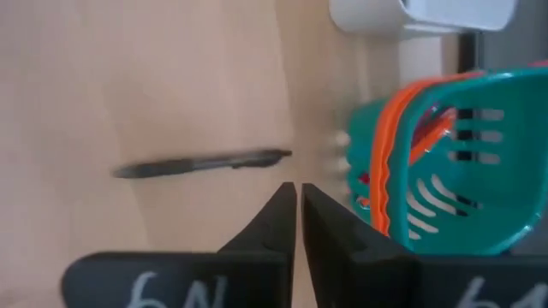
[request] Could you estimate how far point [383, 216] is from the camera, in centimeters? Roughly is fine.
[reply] It's roughly 20 cm from the lens.
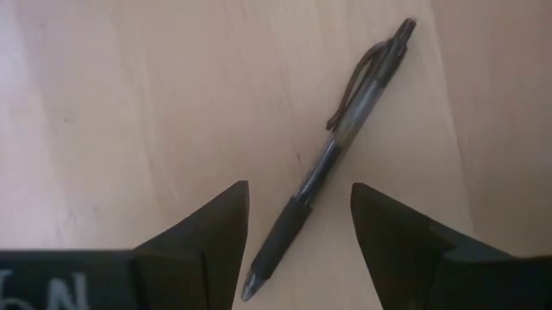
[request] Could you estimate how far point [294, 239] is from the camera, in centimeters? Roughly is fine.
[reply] It's roughly 12 cm from the lens.
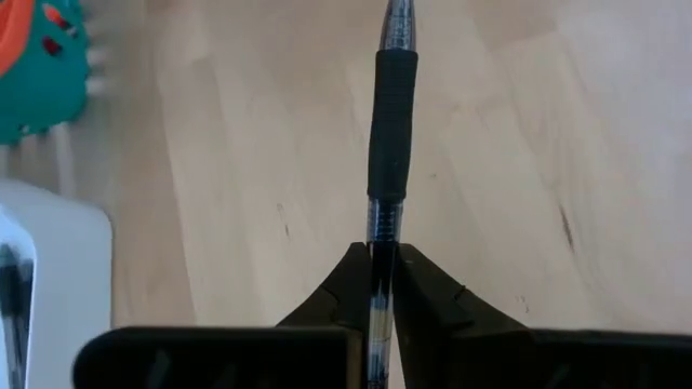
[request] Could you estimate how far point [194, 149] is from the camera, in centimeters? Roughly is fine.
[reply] It's roughly 26 cm from the lens.
